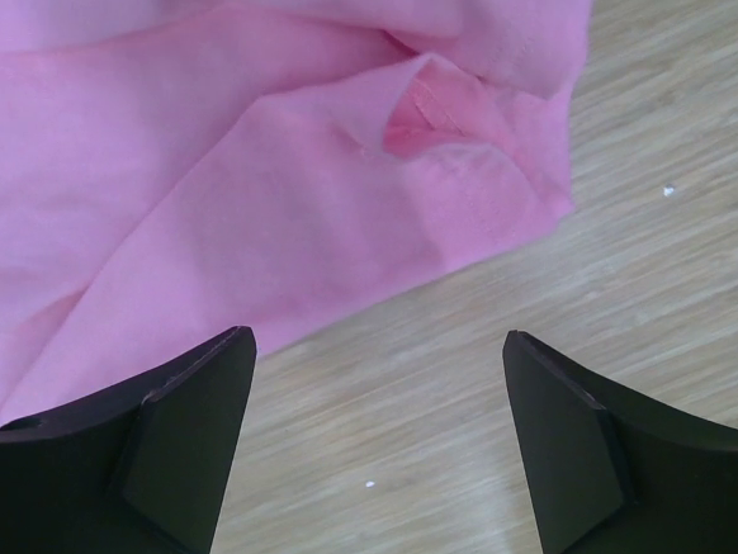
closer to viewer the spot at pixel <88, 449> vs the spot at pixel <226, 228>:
spot at pixel <88, 449>
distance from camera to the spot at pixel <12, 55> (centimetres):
17.6
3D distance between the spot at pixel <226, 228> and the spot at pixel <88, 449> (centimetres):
13.6
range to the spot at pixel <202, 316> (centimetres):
20.9
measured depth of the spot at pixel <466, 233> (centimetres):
19.9
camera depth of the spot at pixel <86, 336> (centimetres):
21.0
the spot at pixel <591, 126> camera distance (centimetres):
18.6
